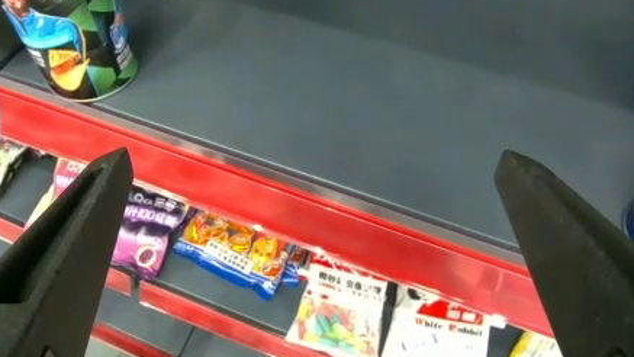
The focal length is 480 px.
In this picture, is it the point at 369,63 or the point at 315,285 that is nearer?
the point at 369,63

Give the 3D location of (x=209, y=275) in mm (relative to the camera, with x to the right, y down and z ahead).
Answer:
(-157, 142, 685)

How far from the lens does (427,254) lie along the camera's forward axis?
0.284 m

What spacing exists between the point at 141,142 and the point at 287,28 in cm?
14.8

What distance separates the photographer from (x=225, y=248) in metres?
0.679

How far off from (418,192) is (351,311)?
397 millimetres

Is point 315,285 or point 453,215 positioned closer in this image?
point 453,215

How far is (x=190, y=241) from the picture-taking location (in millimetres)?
684

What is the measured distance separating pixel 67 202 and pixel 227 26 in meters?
0.294

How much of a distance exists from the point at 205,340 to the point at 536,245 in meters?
1.004

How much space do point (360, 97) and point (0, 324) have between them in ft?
0.933

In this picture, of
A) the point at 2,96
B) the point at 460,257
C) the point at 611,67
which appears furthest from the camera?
the point at 611,67

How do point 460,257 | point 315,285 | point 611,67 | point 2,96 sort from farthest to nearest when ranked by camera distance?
point 315,285, point 611,67, point 2,96, point 460,257

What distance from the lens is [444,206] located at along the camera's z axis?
11.36 inches

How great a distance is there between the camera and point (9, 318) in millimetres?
76

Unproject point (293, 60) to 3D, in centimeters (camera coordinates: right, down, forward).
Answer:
(-1.8, -8.6, 35.2)

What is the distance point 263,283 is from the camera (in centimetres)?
66.3

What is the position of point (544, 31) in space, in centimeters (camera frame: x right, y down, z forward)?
(17.7, -11.5, 39.2)

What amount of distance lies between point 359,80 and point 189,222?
0.438 meters

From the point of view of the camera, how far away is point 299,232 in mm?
304

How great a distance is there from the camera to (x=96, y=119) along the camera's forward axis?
31.1cm

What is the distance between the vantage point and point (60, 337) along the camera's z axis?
8.8 centimetres
